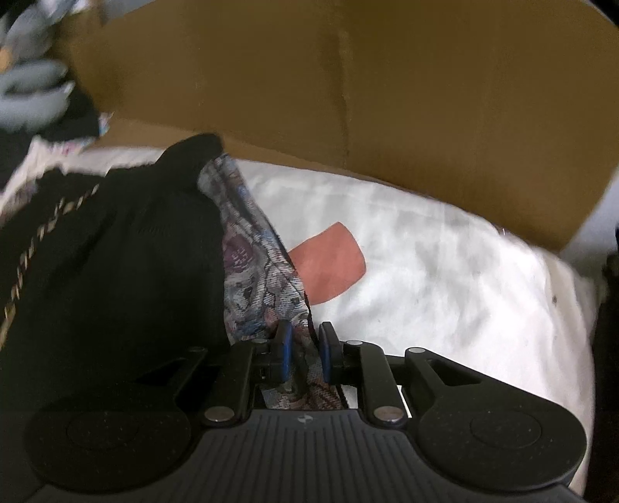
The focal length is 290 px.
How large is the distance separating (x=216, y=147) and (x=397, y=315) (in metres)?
0.177

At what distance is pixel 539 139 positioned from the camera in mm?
124

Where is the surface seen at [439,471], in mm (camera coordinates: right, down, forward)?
(24, 38, 38)

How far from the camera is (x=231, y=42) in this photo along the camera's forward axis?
0.215 meters

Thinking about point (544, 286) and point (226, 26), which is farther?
point (226, 26)

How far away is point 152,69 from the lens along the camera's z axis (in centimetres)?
31.5

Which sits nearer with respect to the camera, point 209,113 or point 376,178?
point 376,178

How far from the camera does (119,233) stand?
0.562ft

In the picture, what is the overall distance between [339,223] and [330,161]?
84 millimetres

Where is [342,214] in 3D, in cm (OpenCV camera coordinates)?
(2.6, -3.5, 20.2)

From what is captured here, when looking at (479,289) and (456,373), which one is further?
(479,289)

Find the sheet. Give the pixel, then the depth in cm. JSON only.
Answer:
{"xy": [445, 294], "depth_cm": 15.4}

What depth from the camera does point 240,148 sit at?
0.299 metres

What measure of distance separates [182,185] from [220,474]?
0.645 feet

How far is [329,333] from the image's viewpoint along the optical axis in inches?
4.52

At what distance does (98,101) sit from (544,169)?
30.14 inches

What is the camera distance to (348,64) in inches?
6.83

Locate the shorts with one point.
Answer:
(116,279)

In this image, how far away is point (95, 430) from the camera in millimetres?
41
